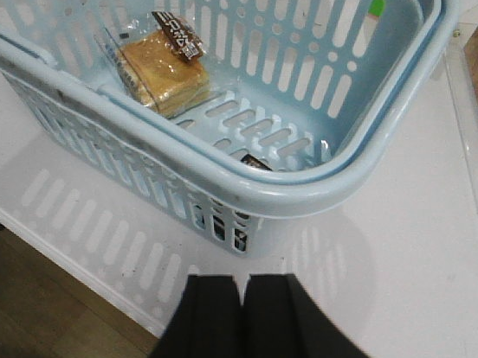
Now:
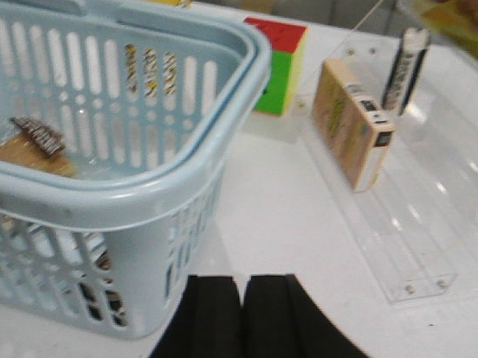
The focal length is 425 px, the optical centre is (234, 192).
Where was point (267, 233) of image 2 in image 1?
[383, 182]
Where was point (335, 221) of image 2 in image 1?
[460, 185]
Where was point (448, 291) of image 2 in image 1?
out of view
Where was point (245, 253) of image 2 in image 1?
[357, 200]
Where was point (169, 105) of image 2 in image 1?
[321, 31]
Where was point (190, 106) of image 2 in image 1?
[345, 38]
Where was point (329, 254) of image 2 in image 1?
[443, 221]
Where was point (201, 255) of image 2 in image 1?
hidden
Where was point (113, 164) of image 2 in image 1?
[243, 75]
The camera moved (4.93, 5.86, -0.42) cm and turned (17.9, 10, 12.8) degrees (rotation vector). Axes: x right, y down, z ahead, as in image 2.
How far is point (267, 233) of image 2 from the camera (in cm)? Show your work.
In image 1: (383, 182)
Lens distortion: small
With the camera's turn undone = (383, 182) rotated by (-17.9, -10, -12.8) degrees = (316, 290)
Disparity in y = 290 - 233 = 57 px
Pixels from centre = 290 - 192 = 98 px
Depth = (focal length · move down - pixels from centre · move ahead) / disparity = (425 · 5.86 - 98 · (-0.42)) / 57 = (2490.5 - (-41.16)) / 57 = 2531.66 / 57 = 44.4 cm
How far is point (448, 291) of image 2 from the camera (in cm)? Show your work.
In image 1: out of view, so can't triangulate
Depth ≈ 39.6 cm
